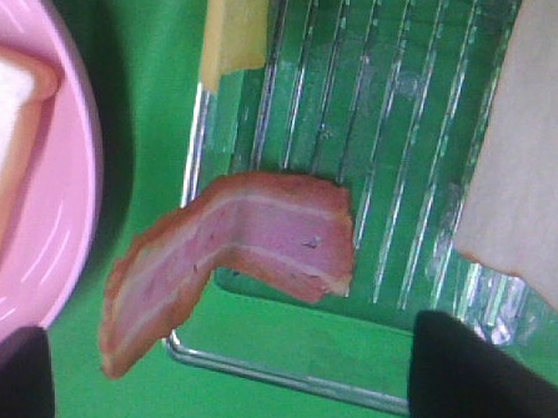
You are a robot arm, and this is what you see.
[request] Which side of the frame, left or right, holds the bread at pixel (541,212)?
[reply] right
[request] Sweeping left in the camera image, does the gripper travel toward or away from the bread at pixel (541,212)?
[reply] away from
